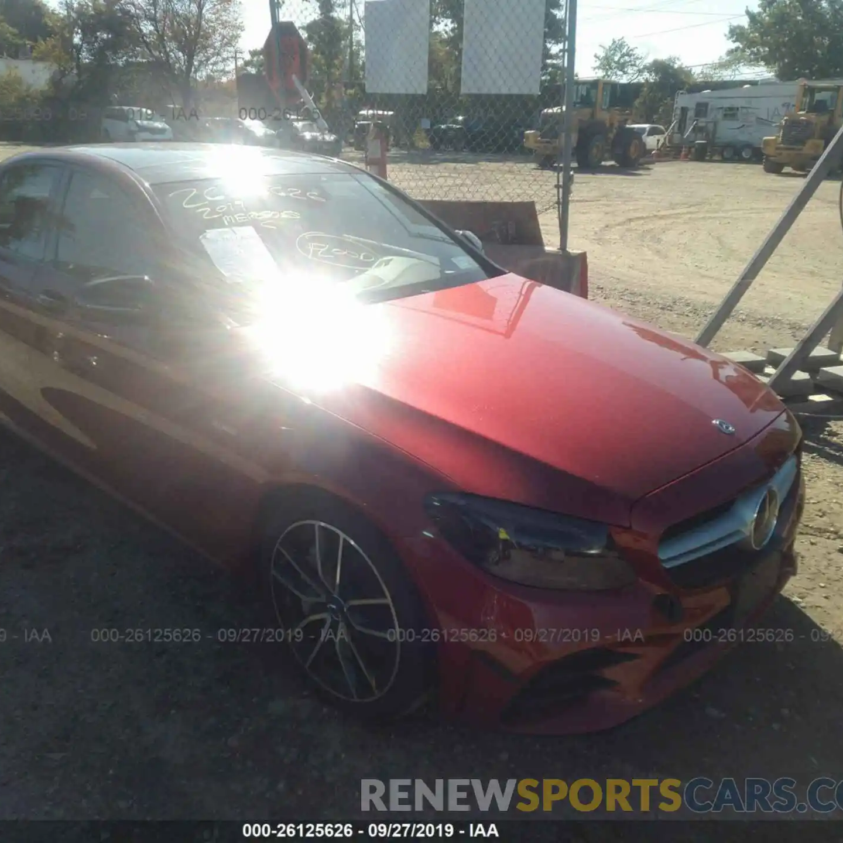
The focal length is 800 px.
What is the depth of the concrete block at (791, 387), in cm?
469.1
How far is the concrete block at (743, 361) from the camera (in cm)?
509.8
